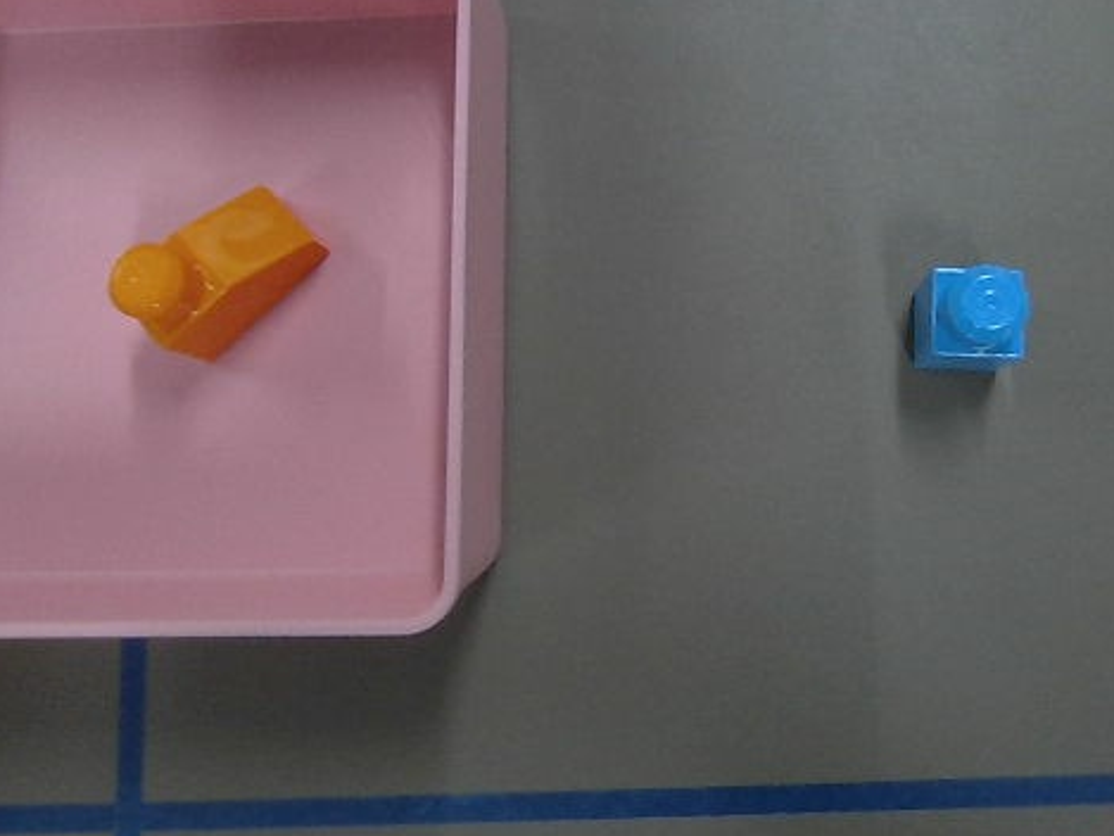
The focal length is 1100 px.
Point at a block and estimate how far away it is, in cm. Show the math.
Pixel: (200, 286)
Opposite edges: (146, 328), (282, 202)
Apparent size = √((282 - 146)² + (328 - 202)²) = 185 px
Actual size ≈ 6.7 cm
Depth = focal length · actual size / apparent size = 1100 · 6.7 / 185 = 39.8 cm
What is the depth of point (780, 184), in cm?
42.6
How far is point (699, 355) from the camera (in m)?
0.415
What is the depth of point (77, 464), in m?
0.417
